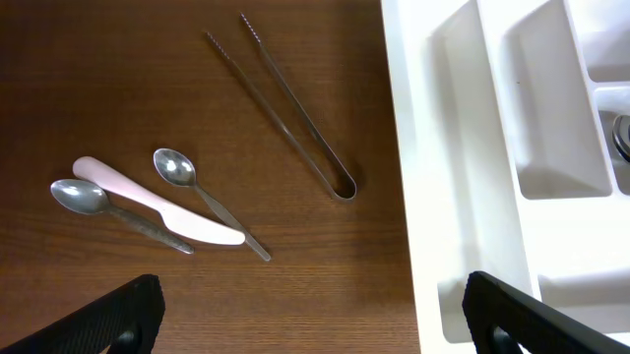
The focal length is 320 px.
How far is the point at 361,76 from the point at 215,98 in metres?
0.150

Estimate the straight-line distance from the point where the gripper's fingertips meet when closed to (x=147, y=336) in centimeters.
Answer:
4.7

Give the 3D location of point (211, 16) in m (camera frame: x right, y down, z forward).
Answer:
(-0.112, -0.173, 0.340)

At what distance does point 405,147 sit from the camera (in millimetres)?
262

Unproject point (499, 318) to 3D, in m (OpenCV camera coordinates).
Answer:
(0.046, 0.035, 0.079)

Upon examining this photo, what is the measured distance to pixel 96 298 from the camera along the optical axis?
27.2cm

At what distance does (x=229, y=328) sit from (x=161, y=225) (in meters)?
0.109

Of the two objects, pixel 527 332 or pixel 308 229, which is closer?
pixel 527 332

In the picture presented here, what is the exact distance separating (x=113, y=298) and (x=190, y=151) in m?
0.246

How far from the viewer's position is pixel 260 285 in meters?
0.279

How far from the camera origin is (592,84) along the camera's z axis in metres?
0.278

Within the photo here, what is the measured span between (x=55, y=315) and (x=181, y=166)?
16.3 centimetres

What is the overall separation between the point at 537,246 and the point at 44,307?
439mm

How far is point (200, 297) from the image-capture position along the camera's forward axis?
0.275 m

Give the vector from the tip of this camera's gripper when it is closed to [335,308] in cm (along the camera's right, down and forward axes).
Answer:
(1.8, 7.9, 18.1)

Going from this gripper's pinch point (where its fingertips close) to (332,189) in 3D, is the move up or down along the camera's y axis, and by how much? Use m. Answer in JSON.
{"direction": "up", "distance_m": 0.023}

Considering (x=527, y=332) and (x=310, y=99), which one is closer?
(x=527, y=332)

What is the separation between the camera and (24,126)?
306 mm

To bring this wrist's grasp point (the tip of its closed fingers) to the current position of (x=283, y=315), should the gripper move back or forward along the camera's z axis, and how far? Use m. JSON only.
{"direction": "forward", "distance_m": 0.179}

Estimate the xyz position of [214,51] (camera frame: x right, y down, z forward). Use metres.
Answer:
(-0.105, -0.131, 0.330)

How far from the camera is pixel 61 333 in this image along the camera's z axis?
2.39 inches

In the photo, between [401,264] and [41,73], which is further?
[41,73]

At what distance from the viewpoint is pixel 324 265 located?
11.21 inches

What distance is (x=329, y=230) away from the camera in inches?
11.49

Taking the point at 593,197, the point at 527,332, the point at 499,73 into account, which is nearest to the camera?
the point at 527,332

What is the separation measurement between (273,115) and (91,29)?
8.56 inches

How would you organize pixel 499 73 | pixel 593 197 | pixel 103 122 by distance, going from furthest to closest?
pixel 499 73, pixel 103 122, pixel 593 197
